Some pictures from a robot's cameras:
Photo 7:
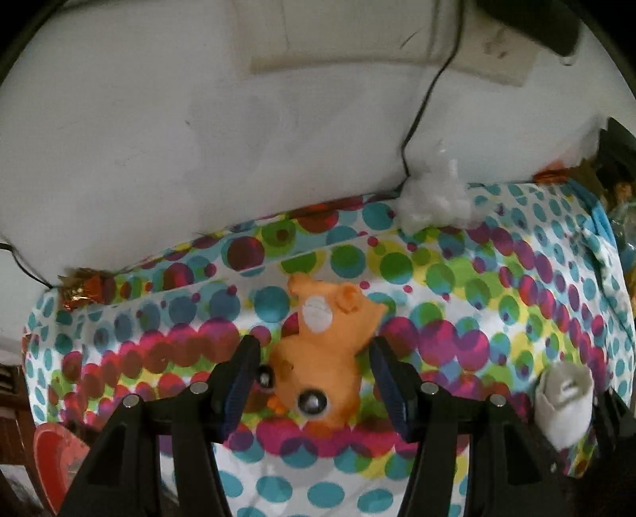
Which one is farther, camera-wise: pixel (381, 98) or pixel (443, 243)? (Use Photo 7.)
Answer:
Looks like pixel (443, 243).
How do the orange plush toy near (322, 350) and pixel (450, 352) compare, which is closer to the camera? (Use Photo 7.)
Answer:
The closer one is the orange plush toy near (322, 350).
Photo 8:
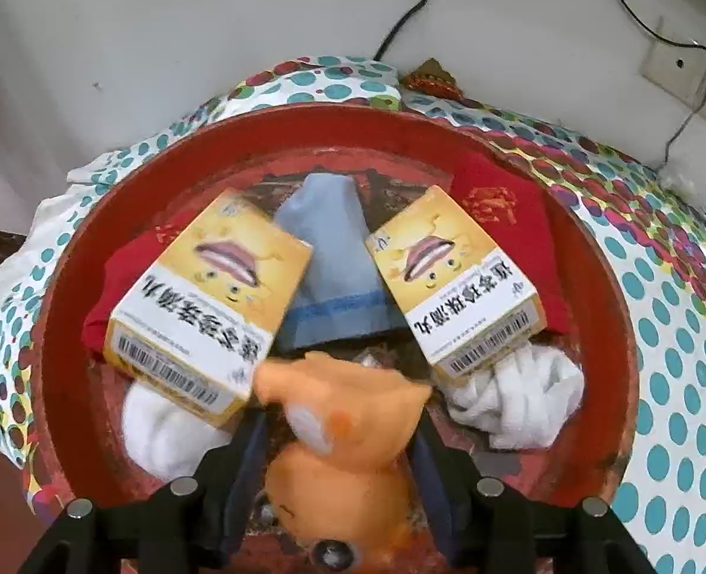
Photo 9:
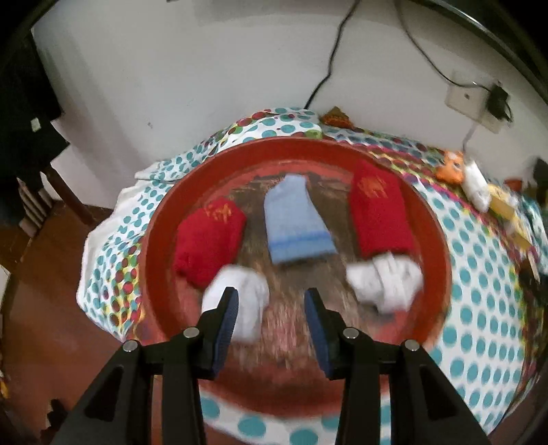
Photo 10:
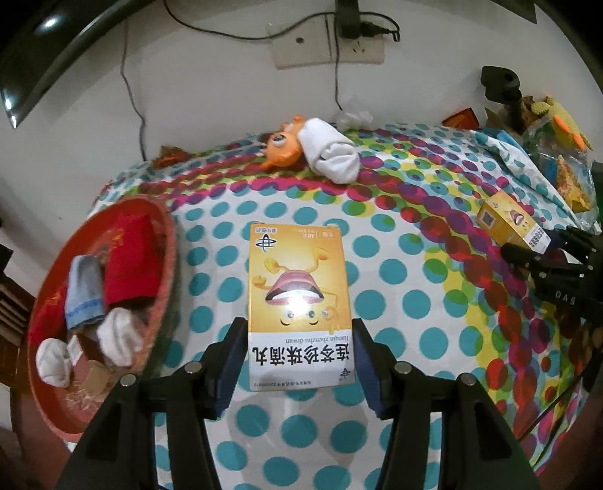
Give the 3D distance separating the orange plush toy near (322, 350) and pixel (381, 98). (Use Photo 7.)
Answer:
The distance is about 13 centimeters.
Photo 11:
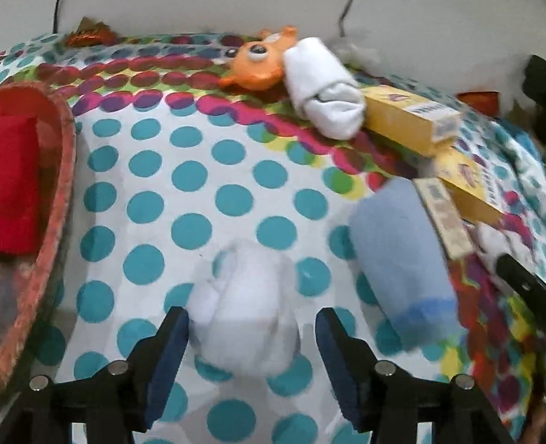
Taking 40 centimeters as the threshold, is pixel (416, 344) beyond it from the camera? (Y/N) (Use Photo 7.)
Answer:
N
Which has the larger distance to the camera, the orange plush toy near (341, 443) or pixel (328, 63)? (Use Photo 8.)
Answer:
Pixel (328, 63) is deeper.
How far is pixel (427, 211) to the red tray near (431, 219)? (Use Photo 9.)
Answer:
Around 1 centimeter.
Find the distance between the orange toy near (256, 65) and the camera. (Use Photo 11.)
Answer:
The orange toy near (256, 65) sits about 20 centimeters away.
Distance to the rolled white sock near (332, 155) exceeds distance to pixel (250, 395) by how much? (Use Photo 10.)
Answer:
The rolled white sock near (332, 155) sits 8 centimeters further back.
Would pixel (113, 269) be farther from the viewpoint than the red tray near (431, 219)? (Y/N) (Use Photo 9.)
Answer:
Y
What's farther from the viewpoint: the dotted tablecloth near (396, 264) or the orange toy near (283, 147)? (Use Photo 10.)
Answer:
The farther one is the orange toy.
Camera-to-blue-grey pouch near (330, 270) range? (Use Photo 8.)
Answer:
Looks like 17 centimeters.
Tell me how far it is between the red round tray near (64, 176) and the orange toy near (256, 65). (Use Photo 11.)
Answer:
Somewhere around 16 centimeters.
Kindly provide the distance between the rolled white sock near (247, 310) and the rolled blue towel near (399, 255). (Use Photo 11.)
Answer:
Close to 8 centimeters.
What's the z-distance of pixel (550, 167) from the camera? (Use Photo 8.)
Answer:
It's roughly 30 centimeters from the lens.
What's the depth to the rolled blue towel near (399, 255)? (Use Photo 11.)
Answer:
Somewhere near 13 centimeters.
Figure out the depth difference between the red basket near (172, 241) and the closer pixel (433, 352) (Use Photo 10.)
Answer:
5 centimeters, approximately.
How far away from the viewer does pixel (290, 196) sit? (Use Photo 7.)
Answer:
Roughly 16 centimeters from the viewpoint.
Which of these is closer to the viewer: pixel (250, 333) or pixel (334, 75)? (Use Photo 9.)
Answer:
Should be pixel (250, 333).
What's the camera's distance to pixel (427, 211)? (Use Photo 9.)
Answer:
Pixel (427, 211) sits about 19 centimeters away.
